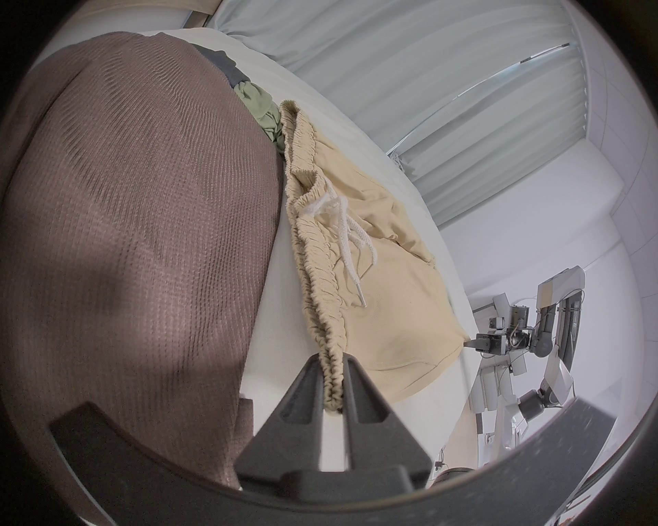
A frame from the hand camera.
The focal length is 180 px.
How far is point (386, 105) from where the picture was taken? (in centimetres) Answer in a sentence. Point (386, 105) sits 87.8cm from the camera.
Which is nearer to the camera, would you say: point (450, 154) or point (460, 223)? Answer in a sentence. Of point (460, 223) and point (450, 154), the one nearer the lens is point (450, 154).
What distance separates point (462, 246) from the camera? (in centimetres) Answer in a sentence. The camera sees point (462, 246) at a depth of 182.7cm.
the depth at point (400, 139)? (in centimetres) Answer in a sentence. The depth of point (400, 139) is 110.8cm.
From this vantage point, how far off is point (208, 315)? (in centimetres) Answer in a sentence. Point (208, 315) sits 7.4cm from the camera.
